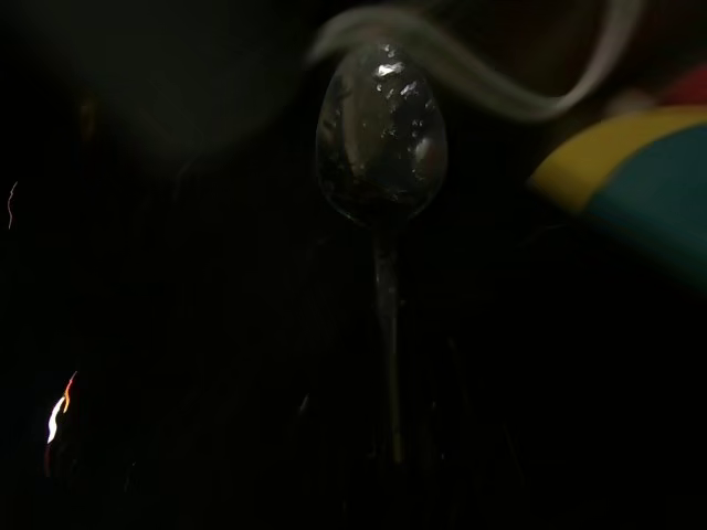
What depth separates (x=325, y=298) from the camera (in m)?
0.121

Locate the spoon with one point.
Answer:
(380, 138)
